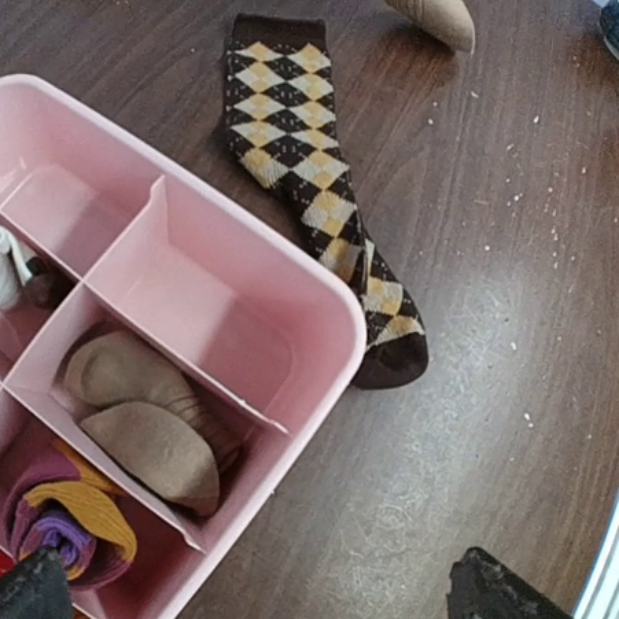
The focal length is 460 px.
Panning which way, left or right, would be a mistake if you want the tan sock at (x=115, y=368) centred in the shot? right
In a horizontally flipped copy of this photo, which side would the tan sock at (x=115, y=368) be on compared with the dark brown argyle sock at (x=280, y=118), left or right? right
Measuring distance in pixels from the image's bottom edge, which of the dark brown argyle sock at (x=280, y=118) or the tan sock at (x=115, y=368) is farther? the dark brown argyle sock
